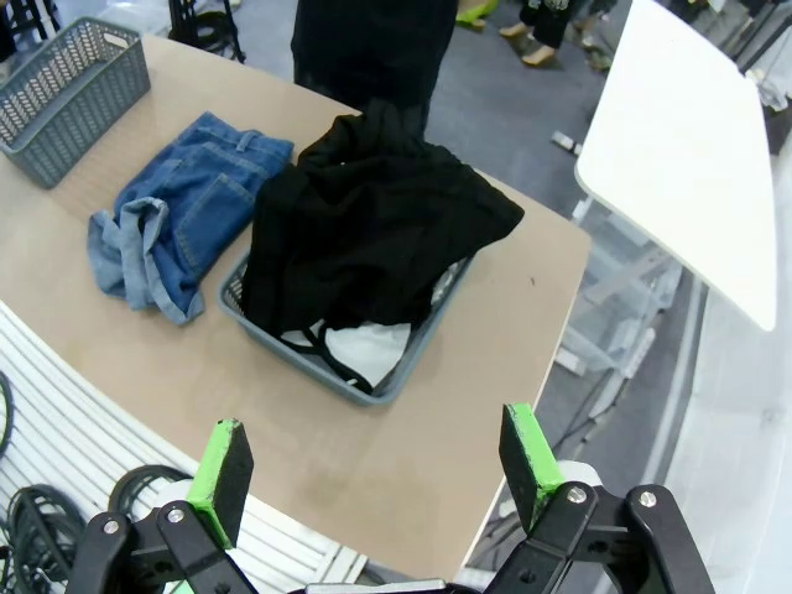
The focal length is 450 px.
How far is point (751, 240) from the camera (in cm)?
82.6
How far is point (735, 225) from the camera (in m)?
0.828
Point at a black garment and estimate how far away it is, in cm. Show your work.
Location: (359, 228)
Edges: (287, 167), (429, 307)
Span in pixels = sqrt((429 - 287)**2 + (307 - 167)**2) = 199 px
Actual span ~ 22.8 cm
Distance = focal length * actual span / span in pixels = 450 * 22.8 / 199 = 51.6 cm
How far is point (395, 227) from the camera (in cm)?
48.6
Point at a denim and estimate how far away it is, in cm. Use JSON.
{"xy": [186, 207], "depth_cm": 55.7}
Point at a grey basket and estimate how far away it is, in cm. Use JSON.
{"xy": [69, 120], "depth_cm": 54.0}
